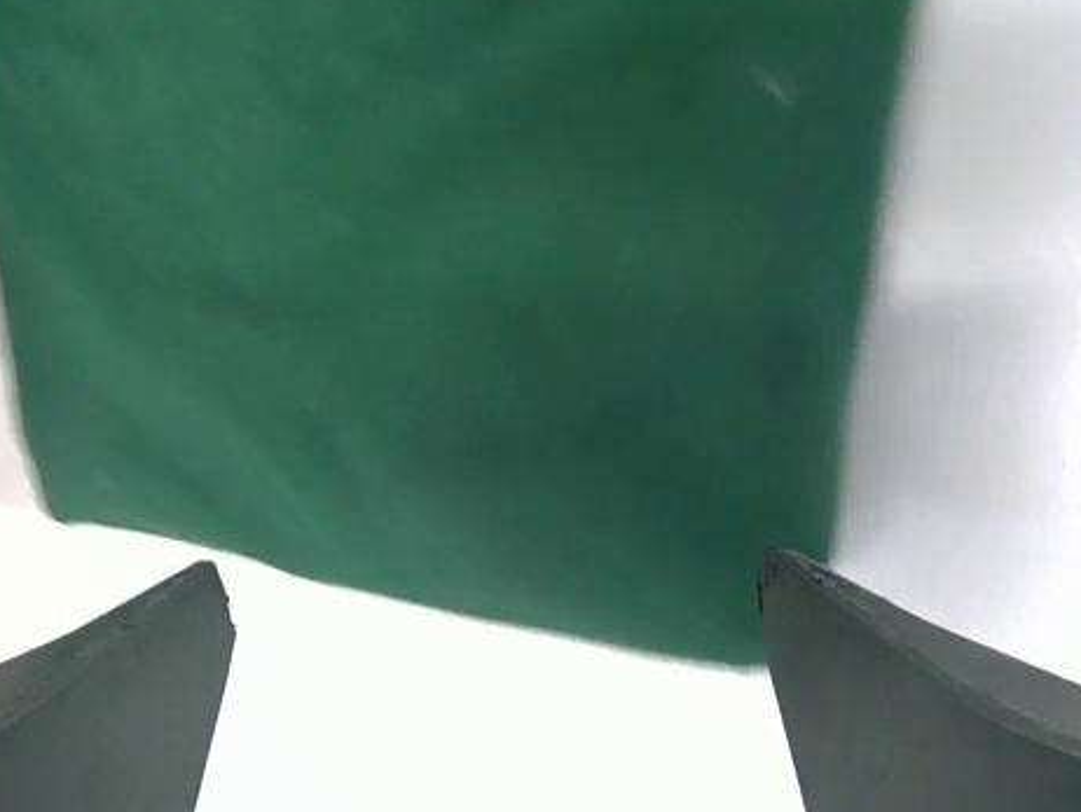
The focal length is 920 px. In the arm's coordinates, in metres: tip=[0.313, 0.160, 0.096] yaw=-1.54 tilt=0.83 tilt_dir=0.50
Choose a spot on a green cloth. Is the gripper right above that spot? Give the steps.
Green cloth: at (436, 223)
Spot straight below the gripper: (654, 489)
Gap right in the picture ≈ -0.057 m
Gap up in the picture ≈ 0.066 m
Picture right, in the arm's axes = (cos(yaw), sin(yaw)) = (cos(-1.54), sin(-1.54)) = (0.031, -1.000)
Picture up, in the arm's axes = (-sin(yaw), cos(yaw)) = (1.000, 0.031)
Move = gap right × picture right + gap up × picture up = -0.057 × (0.031, -1.000) + 0.066 × (1.000, 0.031) = (0.064, 0.059) m
Goal = tip + move = (0.313, 0.160) + (0.064, 0.059) = (0.377, 0.219) m
Length of the move = √(0.064² + 0.059²) = 0.087 m
Lined up (within 0.02 m)? 0.087 ≥ 0.02, so no
